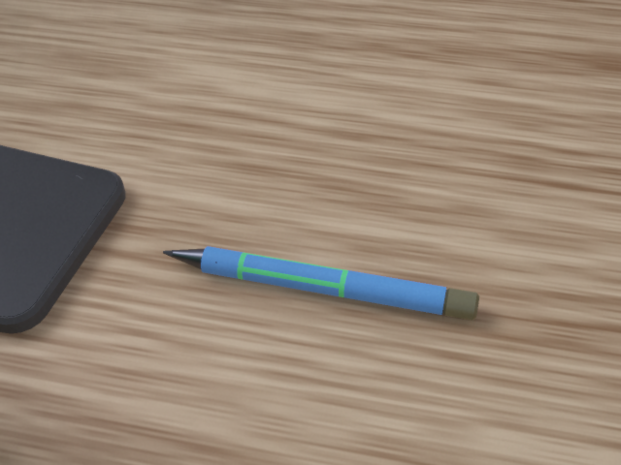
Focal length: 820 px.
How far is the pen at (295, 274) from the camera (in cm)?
27.8
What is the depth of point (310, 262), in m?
0.287
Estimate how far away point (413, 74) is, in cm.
35.6
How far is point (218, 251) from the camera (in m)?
0.279
